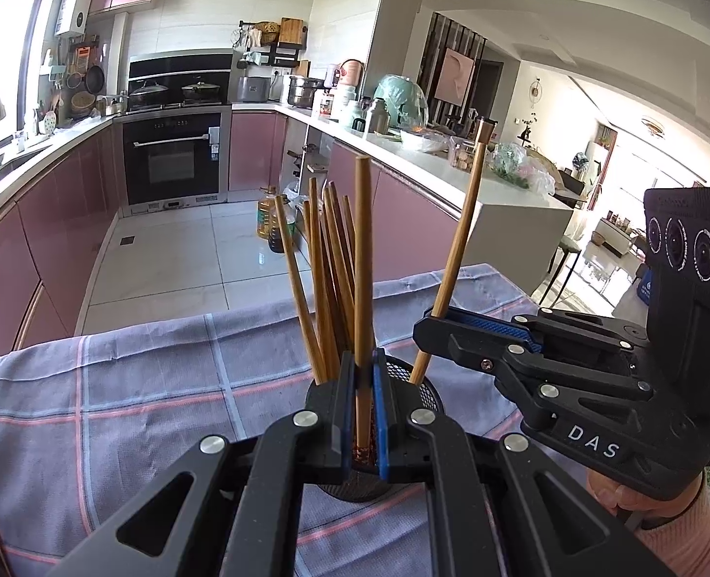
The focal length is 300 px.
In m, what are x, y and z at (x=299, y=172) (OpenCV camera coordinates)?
(-0.331, -0.689, 1.697)

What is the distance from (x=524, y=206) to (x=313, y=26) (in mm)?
2466

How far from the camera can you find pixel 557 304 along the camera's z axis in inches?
96.34

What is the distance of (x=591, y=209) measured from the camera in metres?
4.409

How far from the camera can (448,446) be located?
67 mm

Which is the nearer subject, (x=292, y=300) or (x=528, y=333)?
(x=528, y=333)

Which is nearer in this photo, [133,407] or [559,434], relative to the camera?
[559,434]

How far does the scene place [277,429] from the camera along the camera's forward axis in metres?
0.075

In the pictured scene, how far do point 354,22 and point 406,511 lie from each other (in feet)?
7.266

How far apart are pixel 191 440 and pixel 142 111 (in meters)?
2.282

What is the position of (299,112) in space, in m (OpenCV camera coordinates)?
(-0.331, -1.040, 1.556)

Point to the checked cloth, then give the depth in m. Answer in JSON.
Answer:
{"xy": [137, 395], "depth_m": 0.225}

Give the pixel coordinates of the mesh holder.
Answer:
(419, 380)

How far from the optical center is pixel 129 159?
1.571 m

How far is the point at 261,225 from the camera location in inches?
72.04

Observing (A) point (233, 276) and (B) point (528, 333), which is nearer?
(B) point (528, 333)

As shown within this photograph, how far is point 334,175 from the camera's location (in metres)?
1.253

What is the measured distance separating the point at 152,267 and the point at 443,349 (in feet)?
5.882

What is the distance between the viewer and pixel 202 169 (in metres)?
1.940
